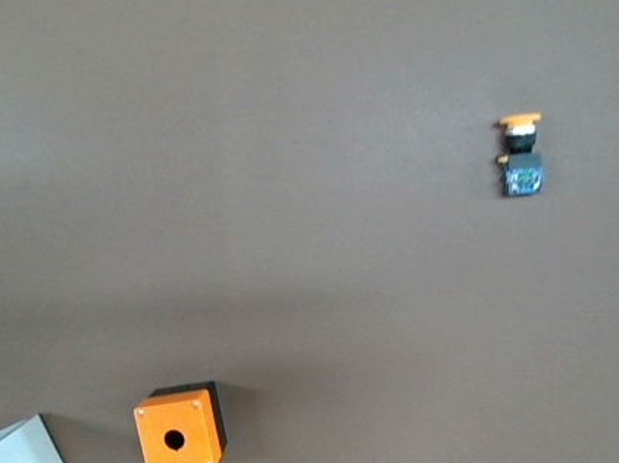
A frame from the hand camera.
I want to know how far the surface at (571, 222) is from the camera. 58.5 centimetres
Compute the norm of the vector from the surface at (208, 34) to the surface at (534, 328). 46.0 centimetres
Give the depth of the surface at (208, 34) relative to the camera. 60.6 centimetres
Estimate the distance from the camera to the surface at (188, 402). 56.5 centimetres
How far off is the surface at (122, 13) from whoever took this picture? 61.2 centimetres
In this picture, how far from the camera is the surface at (534, 328)? 59.4 centimetres
